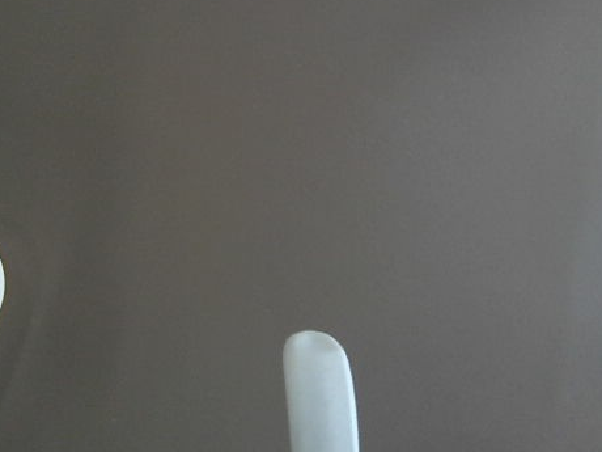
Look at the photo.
Query: In this picture, how far from the camera is the spot at column 348, row 402?
(A) 7 inches
(B) 10 inches
Result: A
Query: In this image, is the spot at column 196, row 155 over 26 inches away from the camera?
(A) No
(B) Yes
Result: A
Query: Now find how far the spot at column 196, row 155 is from the spot at column 75, row 309.
(A) 4 inches
(B) 2 inches
Result: A
Query: I'd like the distance from the camera to the spot at column 94, row 410.
(A) 12 inches
(B) 8 inches
Result: A
Query: What depth would a depth sensor at the camera report for the spot at column 365, row 106?
(A) 14 inches
(B) 21 inches
Result: A
